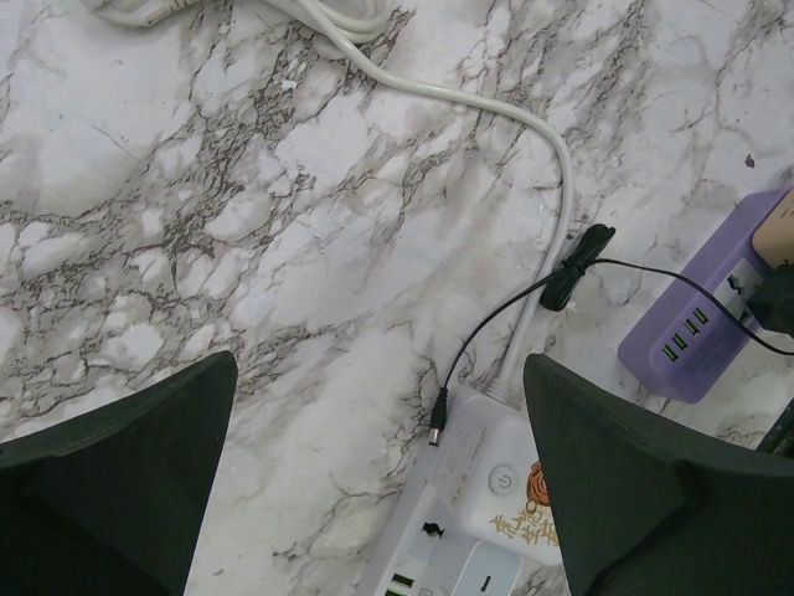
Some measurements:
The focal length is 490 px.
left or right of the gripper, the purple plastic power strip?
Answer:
Right, as far as I can tell.
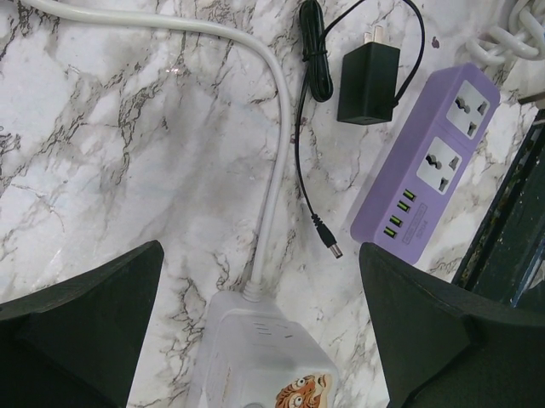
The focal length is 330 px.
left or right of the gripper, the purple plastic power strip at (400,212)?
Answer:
Right, as far as I can tell.
